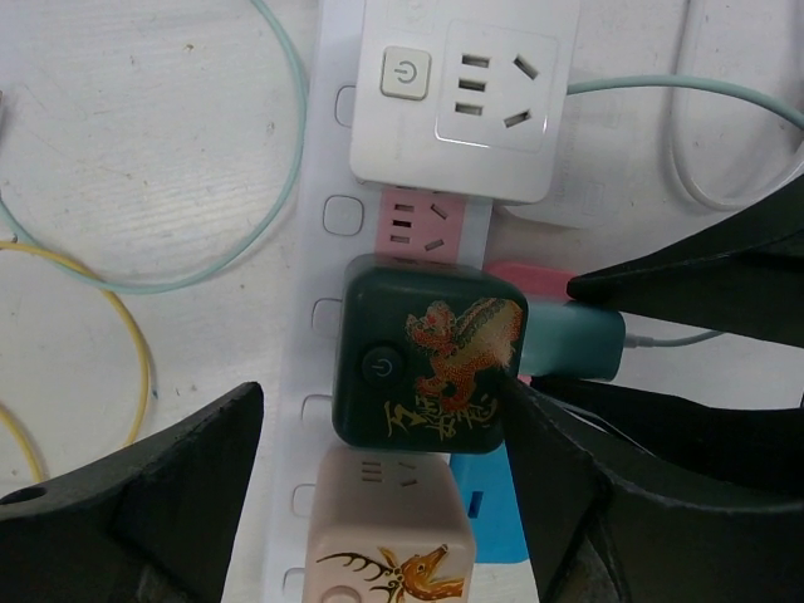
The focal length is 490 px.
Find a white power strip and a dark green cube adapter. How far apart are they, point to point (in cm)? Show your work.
White power strip: pixel (339, 207), depth ≈ 19.3 cm
Dark green cube adapter: pixel (431, 332), depth ≈ 14.0 cm
Offset across the image ≈ 5.7 cm
Depth offset = 19.3 - 14.0 = 5.3 cm
Straight-line distance = √(offset across the image² + depth offset²) = √(5.7² + 5.3²) = 7.8 cm
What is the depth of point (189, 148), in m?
0.211
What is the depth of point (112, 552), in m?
0.070
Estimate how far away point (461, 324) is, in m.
0.141
